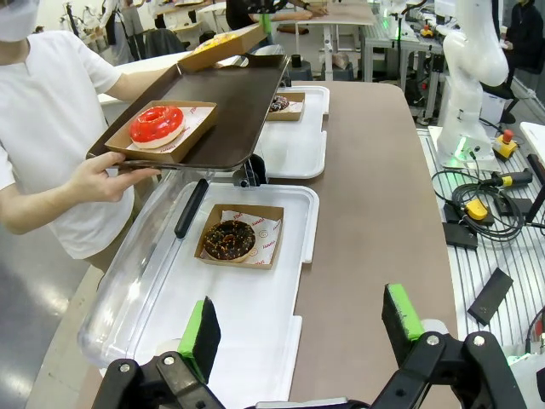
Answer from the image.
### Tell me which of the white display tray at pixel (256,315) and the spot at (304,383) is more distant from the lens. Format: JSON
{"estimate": "white display tray at pixel (256,315)"}

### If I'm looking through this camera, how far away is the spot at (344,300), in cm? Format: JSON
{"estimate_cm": 47.4}

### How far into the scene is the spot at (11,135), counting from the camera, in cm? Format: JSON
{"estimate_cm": 43.2}

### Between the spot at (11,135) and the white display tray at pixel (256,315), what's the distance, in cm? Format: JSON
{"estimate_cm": 57.5}

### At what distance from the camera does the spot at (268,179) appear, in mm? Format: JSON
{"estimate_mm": 675}

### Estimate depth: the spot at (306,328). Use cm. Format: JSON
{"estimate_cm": 44.9}

